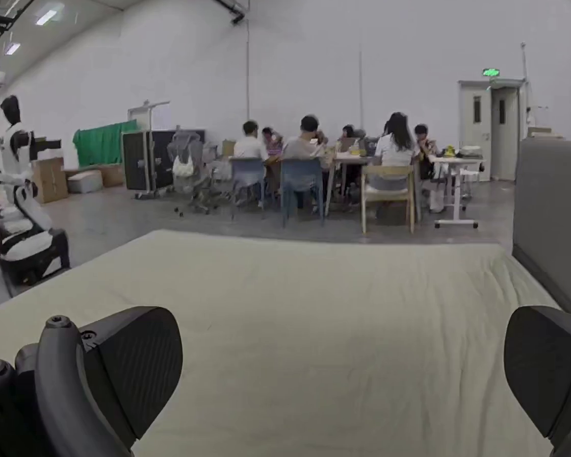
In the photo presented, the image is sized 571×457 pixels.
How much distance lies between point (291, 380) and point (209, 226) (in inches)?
122.99

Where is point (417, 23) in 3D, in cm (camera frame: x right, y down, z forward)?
(257.7, -412.8, 442.1)

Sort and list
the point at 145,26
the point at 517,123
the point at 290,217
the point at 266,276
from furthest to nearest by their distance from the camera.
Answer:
the point at 145,26, the point at 517,123, the point at 290,217, the point at 266,276

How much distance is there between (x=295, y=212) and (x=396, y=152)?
5.821ft

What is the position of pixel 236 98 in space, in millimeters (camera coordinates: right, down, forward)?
(-1214, -2921, 6224)

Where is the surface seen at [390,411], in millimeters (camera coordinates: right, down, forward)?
(189, 385, 500)

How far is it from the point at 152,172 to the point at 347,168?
365.8cm

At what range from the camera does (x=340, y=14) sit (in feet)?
15.986

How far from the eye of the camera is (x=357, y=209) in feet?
13.097

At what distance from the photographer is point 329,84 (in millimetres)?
5456

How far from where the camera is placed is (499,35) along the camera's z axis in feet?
12.725

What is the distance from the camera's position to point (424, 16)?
431.5 cm

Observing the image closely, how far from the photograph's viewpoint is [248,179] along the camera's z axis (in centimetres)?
372.9

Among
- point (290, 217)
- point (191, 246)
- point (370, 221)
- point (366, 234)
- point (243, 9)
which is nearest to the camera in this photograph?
point (191, 246)

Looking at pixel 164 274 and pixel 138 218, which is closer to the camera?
pixel 164 274

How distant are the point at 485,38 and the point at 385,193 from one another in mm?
4698

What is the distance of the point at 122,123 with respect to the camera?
292.50 inches

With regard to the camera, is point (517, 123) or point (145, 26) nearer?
point (517, 123)

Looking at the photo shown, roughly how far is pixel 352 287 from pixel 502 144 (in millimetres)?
6247

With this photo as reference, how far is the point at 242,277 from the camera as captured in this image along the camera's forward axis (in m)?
1.166

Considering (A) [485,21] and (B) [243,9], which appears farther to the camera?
(B) [243,9]

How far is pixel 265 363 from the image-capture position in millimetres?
693

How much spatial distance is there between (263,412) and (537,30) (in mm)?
7552
